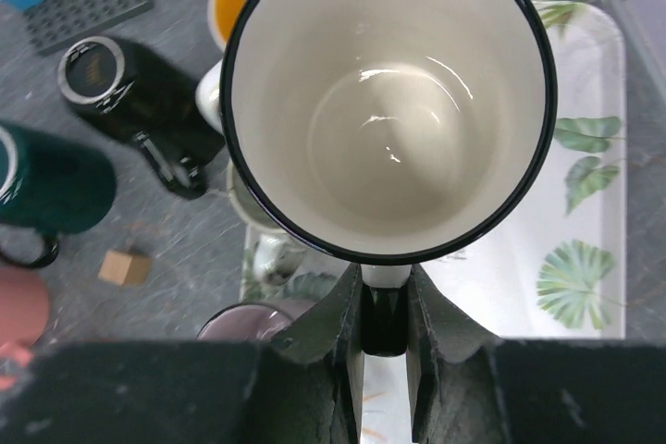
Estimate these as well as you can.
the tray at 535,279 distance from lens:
0.325 metres.
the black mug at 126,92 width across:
0.068 metres.
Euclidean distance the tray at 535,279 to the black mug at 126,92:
0.332 metres.
